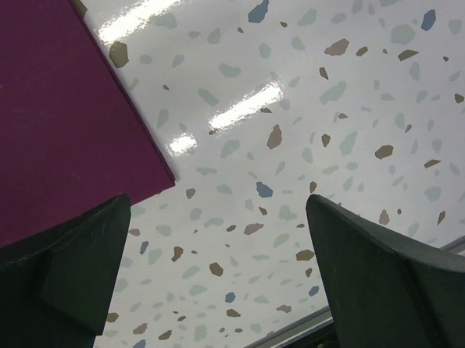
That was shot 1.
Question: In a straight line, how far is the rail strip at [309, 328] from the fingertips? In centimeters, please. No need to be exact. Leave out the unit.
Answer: 32

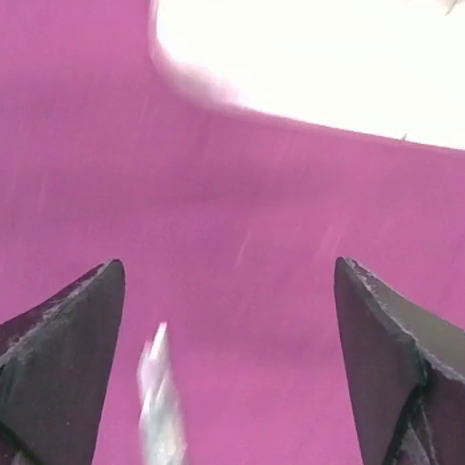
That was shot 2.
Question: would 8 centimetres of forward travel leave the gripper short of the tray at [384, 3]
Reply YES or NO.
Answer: YES

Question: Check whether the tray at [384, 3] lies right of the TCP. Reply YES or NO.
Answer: YES

